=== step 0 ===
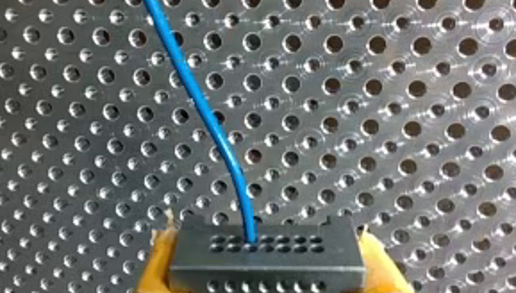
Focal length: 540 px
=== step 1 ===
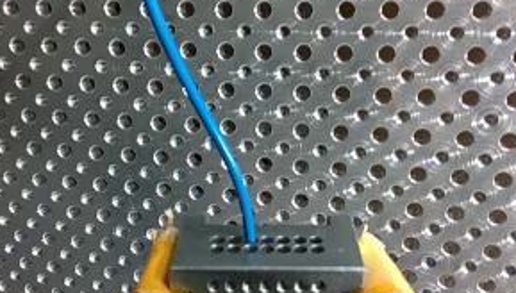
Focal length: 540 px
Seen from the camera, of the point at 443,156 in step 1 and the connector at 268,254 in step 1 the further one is the point at 443,156 in step 1.
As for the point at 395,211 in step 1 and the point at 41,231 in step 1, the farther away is the point at 41,231 in step 1.
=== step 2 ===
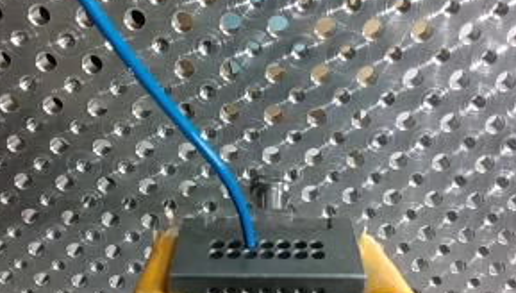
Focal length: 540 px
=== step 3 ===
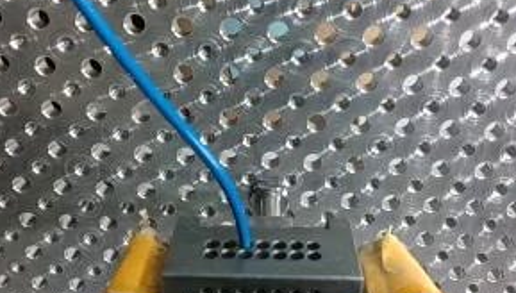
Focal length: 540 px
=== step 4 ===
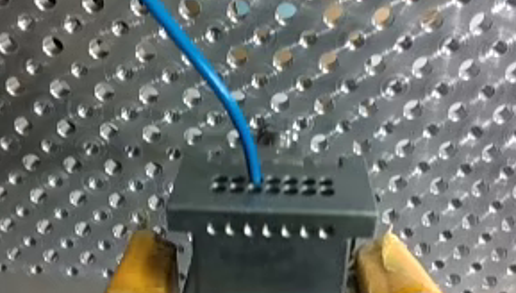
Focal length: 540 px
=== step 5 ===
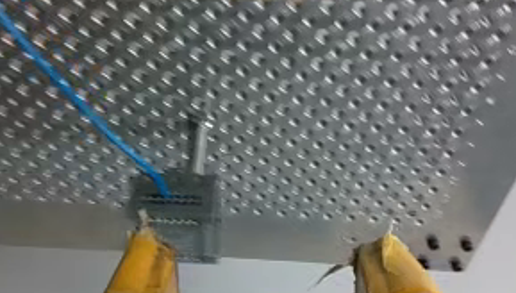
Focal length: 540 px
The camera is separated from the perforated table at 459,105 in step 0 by 25.7 cm.
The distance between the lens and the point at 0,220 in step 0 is 34.0 cm.
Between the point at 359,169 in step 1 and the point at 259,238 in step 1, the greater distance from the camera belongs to the point at 359,169 in step 1.
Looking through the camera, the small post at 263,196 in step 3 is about 25.6 cm away.
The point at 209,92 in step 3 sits 24.4 cm from the camera.
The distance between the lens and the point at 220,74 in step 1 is 28.2 cm.
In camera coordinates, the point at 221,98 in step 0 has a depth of 28.1 cm.
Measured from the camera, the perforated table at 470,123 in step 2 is 24.7 cm away.
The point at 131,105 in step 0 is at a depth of 29.3 cm.
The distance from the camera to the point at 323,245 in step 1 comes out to 11.8 cm.
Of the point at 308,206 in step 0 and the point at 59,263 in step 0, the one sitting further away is the point at 59,263 in step 0.
